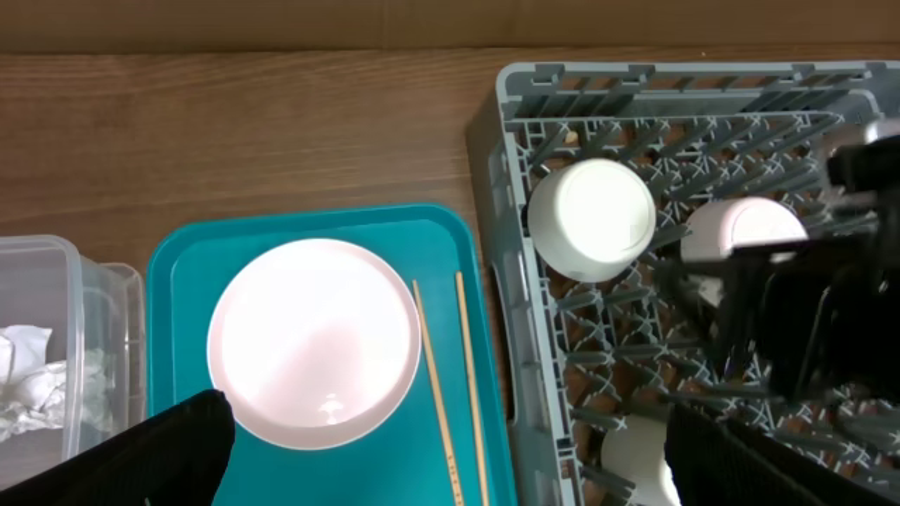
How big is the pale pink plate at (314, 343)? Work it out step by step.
Real span ≈ 18.9 cm
Opposite edges: (208, 344), (419, 344)
Span in pixels = 419 - 208 = 211 px
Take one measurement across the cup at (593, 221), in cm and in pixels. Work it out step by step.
Real span ≈ 10.6 cm
Opposite edges: (566, 167), (619, 273)
Span in pixels = √((619 - 566)² + (273 - 167)²) = 119 px
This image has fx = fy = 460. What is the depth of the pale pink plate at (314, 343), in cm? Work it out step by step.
Distance = focal length × real span / span in pixels = 460 × 18.9 / 211 = 41.2 cm
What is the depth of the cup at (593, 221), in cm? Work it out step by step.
Distance = focal length × real span / span in pixels = 460 × 10.6 / 119 = 41.0 cm
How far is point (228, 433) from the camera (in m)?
0.096
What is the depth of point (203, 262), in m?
0.427
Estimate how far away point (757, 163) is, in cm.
54.4
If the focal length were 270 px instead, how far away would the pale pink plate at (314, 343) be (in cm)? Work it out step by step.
Distance = focal length × real span / span in pixels = 270 × 18.9 / 211 = 24.2 cm
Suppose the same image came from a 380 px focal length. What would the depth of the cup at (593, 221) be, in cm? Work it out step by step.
Distance = focal length × real span / span in pixels = 380 × 10.6 / 119 = 33.8 cm
